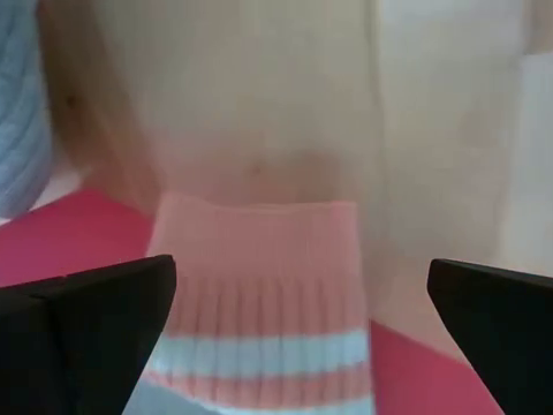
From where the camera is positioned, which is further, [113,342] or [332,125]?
[332,125]

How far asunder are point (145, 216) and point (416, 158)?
0.386 ft

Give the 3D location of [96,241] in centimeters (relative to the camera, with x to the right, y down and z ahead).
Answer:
(-7.0, 1.3, 14.3)

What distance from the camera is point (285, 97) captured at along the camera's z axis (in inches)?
5.29

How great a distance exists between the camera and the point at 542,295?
69 millimetres

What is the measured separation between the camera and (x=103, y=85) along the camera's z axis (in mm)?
143

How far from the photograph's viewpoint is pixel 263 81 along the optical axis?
5.23 inches

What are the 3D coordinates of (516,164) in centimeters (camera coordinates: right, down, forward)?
(8.5, -1.5, 13.3)

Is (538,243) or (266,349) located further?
(538,243)

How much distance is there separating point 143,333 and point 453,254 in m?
0.13

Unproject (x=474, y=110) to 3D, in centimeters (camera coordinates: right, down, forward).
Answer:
(6.6, -3.3, 12.7)

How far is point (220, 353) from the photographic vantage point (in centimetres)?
11.4

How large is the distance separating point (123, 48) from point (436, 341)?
7.36 inches

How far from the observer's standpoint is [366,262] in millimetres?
164

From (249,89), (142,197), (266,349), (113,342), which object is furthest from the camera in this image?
(142,197)

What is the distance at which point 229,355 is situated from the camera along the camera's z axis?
0.11 meters

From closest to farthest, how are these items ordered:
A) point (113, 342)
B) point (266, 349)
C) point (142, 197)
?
point (113, 342) < point (266, 349) < point (142, 197)

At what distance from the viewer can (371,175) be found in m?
0.14

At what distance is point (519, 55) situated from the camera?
0.12 meters

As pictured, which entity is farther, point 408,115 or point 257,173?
point 257,173

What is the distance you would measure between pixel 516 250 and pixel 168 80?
15.1 centimetres

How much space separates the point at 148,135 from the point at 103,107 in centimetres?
2.0

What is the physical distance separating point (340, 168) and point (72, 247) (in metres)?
0.10
